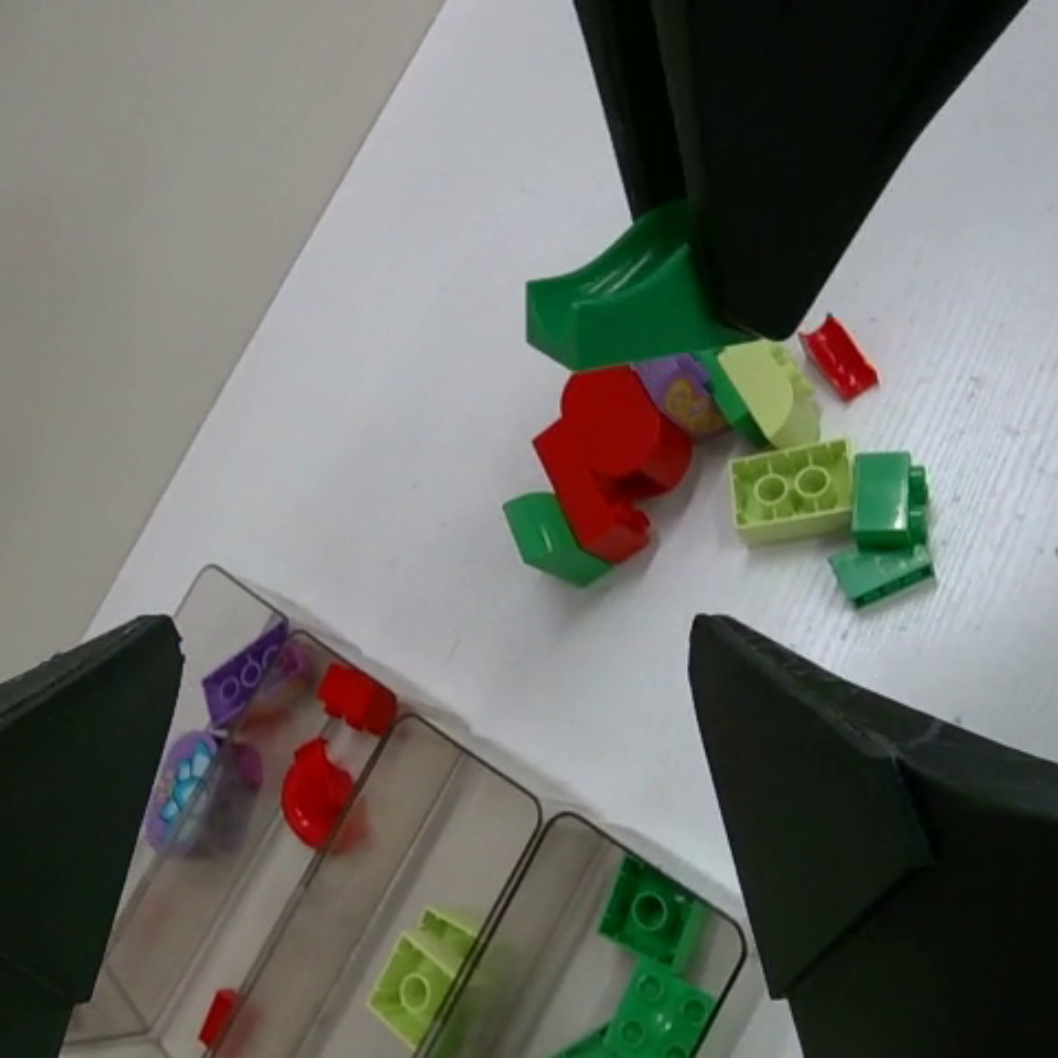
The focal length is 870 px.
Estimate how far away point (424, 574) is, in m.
0.450
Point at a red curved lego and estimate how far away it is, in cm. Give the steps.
Pixel: (834, 351)
Opposite edges: (817, 329), (863, 392)
Span in the image = √((863 - 817)² + (392 - 329)²) = 78 px
Physical span ≈ 3.3 cm
Distance from the camera = focal length × physical span / span in the image = 870 × 3.3 / 78 = 36.8 cm
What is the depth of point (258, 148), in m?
0.550
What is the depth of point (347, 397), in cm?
52.7
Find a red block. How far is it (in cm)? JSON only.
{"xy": [349, 693], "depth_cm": 40.2}
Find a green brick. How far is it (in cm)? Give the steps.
Pixel: (794, 490)
Opposite edges: (786, 449), (800, 536)
Span in the image = √((800 - 786)² + (536 - 449)²) = 88 px
Physical span ≈ 3.6 cm
Distance from the camera = focal length × physical span / span in the image = 870 × 3.6 / 88 = 35.6 cm
